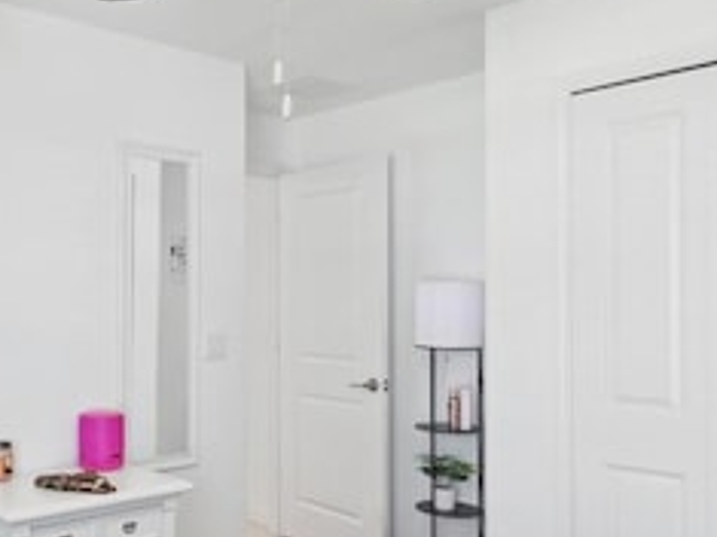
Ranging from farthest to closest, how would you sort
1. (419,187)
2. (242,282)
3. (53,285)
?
(419,187) > (242,282) > (53,285)

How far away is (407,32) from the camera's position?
349cm

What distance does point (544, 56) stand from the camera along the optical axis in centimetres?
318

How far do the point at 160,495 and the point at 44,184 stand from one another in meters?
1.29

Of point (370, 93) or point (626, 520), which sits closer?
point (626, 520)

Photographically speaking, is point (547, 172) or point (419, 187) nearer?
point (547, 172)

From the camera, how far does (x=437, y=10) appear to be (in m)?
3.26

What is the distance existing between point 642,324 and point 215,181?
1.76 metres

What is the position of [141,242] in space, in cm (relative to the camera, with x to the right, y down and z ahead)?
(-95, -12, 323)

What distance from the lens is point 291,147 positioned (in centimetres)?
486

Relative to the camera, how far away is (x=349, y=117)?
464 centimetres

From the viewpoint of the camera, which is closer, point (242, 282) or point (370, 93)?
point (242, 282)

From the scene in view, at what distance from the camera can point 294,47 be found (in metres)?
3.55

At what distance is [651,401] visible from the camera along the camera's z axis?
2982 millimetres

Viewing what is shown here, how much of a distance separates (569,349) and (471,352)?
3.56 ft

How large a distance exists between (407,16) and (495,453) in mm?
1751

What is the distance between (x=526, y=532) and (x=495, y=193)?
129cm

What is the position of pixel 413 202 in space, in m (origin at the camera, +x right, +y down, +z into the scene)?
(0.22, -0.34, 4.41)

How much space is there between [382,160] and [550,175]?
4.33 ft

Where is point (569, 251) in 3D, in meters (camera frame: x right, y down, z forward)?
(0.69, -0.05, 3.14)

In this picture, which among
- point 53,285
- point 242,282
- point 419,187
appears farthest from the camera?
point 419,187

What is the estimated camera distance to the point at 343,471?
433 cm

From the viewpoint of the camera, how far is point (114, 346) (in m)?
3.08
